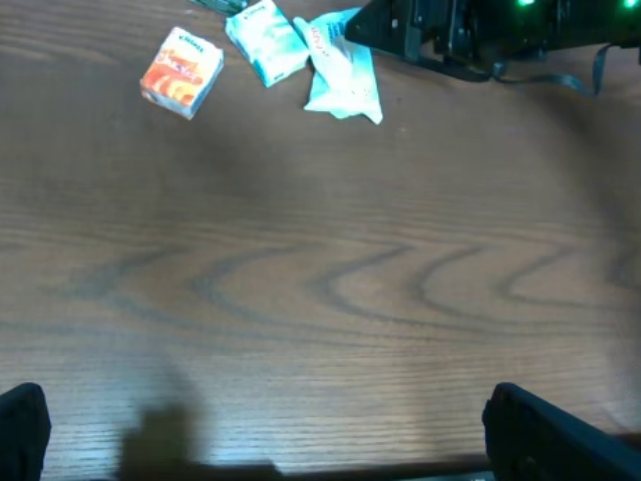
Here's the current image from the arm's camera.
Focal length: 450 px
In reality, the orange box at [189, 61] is 6 centimeters wide.
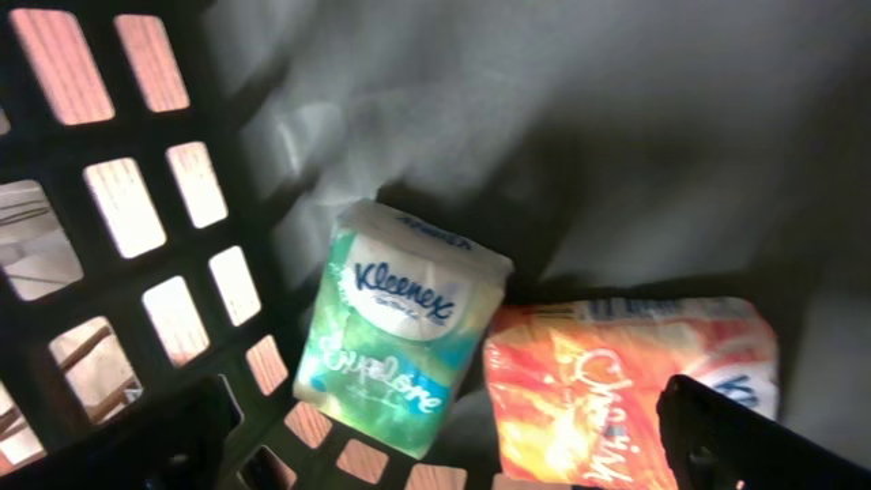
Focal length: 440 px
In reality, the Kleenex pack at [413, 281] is 5 centimeters wide.
